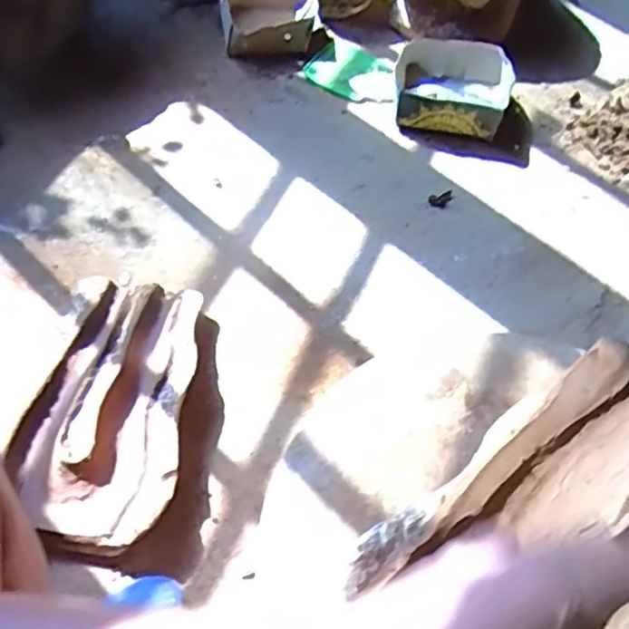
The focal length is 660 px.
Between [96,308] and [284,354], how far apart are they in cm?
26.3

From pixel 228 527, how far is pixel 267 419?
145 millimetres

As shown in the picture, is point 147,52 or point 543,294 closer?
point 543,294

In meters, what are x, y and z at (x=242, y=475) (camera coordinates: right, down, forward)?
(-0.090, 0.200, 0.821)

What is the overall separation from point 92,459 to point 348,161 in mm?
634

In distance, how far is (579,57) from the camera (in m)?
1.306

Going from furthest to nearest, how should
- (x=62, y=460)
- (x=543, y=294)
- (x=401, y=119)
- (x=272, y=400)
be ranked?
(x=401, y=119) → (x=543, y=294) → (x=272, y=400) → (x=62, y=460)

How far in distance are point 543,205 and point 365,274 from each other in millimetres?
346

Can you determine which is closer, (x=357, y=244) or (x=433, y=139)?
(x=357, y=244)

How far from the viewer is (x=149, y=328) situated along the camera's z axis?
884mm

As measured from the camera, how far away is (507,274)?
39.85 inches

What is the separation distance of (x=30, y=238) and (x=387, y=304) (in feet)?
1.855

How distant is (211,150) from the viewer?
1137mm

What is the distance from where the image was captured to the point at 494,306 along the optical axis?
3.235 ft

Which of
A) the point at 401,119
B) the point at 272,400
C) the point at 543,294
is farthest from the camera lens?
the point at 401,119

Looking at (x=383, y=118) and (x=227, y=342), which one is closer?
(x=227, y=342)

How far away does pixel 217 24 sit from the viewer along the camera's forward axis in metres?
1.308

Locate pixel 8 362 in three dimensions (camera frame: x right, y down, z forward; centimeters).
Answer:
(-39.7, 6.3, 85.7)

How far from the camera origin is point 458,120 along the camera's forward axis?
113.4 centimetres

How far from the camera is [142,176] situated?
44.12 inches

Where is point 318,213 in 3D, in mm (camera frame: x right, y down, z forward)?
(7, -163, 1062)

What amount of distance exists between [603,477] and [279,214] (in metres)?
0.692

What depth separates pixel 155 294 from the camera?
93.0cm
